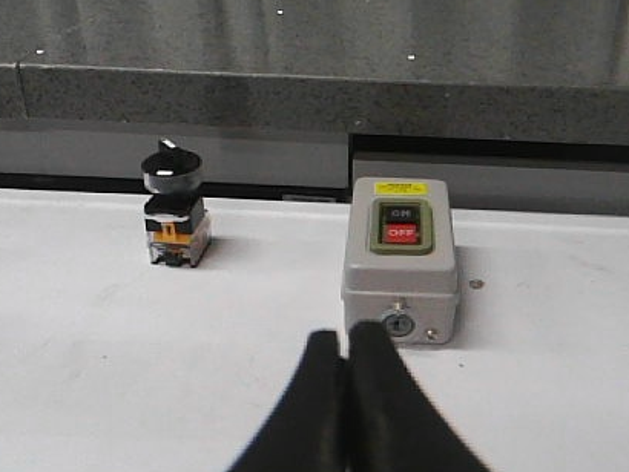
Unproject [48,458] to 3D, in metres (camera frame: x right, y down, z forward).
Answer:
(-0.115, 0.096, 0.342)

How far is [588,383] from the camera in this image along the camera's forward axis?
37.5 cm

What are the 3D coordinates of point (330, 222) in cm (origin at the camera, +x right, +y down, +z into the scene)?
(1.1, -0.9, 51.5)

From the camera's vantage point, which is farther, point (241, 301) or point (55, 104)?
point (55, 104)

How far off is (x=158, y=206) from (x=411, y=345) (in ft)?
0.550

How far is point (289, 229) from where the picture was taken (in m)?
0.510

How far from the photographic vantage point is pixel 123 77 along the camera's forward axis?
0.501 metres

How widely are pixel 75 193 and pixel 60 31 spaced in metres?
0.131

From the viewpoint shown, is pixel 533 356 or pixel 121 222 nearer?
pixel 533 356

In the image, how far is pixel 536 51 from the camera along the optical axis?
537 millimetres

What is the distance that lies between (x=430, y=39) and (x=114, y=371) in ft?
1.110

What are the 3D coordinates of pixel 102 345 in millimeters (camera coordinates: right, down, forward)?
(-111, 57, 406)

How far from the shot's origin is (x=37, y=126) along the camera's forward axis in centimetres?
53.9

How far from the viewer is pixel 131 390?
37.8 centimetres

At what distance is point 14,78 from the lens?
1.672 feet

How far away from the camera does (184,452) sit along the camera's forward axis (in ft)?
1.129

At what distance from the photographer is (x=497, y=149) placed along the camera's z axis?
51.3cm

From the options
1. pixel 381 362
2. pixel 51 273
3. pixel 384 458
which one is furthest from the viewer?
pixel 51 273

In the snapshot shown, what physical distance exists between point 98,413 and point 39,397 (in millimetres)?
33

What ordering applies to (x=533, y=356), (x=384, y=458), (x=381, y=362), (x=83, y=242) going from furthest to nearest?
(x=83, y=242)
(x=533, y=356)
(x=381, y=362)
(x=384, y=458)

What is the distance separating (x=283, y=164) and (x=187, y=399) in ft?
0.704

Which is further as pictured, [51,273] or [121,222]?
[121,222]

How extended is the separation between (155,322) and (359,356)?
33.6 cm
